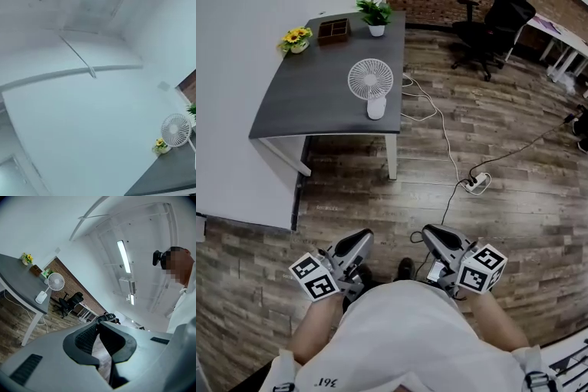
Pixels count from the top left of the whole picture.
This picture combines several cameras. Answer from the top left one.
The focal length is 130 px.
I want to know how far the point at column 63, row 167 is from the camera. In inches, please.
33.5 inches
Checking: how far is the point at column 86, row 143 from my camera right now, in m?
1.049 metres
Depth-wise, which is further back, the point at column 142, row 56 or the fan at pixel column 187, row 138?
The point at column 142, row 56
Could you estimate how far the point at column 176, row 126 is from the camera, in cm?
45.8 centimetres
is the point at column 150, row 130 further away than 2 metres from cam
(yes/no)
No
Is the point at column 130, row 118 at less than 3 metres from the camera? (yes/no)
Yes
